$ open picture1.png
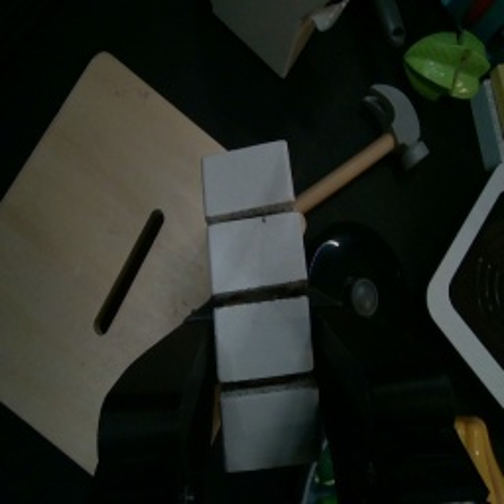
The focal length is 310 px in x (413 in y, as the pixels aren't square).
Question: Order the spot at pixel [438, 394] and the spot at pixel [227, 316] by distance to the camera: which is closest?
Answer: The spot at pixel [438, 394]

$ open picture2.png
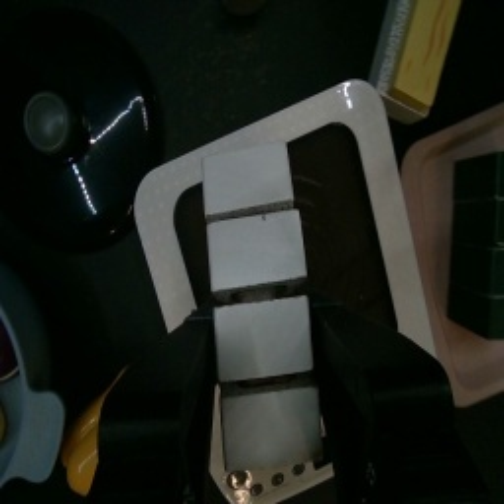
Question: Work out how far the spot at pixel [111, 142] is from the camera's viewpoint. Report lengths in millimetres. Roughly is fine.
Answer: 193 millimetres

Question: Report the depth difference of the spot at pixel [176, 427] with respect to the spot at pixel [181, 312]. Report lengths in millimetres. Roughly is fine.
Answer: -110 millimetres

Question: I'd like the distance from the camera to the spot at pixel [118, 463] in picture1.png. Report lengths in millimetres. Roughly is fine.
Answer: 69 millimetres

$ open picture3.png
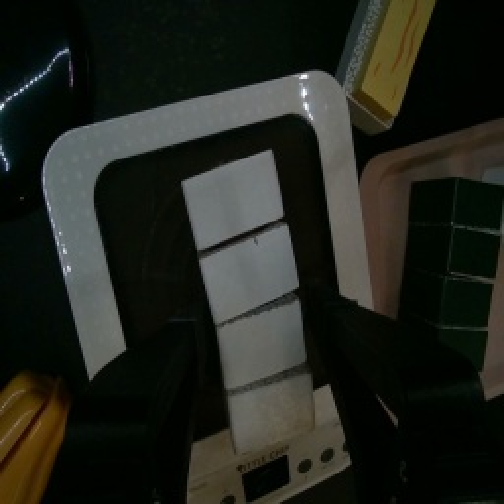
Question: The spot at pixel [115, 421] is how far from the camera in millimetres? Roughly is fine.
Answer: 69 millimetres

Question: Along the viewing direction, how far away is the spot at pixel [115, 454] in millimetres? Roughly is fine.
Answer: 68 millimetres

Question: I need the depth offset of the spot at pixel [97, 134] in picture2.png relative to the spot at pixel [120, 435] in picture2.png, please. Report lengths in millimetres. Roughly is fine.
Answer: 123 millimetres

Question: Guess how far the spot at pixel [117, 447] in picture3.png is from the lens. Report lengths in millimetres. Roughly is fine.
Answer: 68 millimetres

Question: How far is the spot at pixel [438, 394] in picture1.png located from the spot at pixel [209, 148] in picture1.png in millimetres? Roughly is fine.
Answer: 164 millimetres

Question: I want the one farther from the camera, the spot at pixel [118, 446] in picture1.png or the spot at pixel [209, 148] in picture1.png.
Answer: The spot at pixel [209, 148] in picture1.png

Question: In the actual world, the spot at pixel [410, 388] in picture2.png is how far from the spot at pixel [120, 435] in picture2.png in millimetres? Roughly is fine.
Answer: 67 millimetres

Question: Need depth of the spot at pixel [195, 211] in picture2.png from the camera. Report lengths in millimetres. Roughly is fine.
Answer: 182 millimetres

